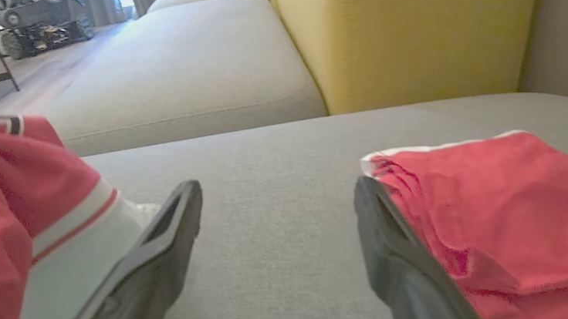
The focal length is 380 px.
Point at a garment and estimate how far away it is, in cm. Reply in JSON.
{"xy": [566, 260], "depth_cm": 20.1}
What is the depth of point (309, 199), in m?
0.329
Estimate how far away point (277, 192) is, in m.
0.345
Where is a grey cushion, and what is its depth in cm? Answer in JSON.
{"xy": [198, 75], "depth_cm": 73.6}
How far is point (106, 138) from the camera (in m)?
0.657
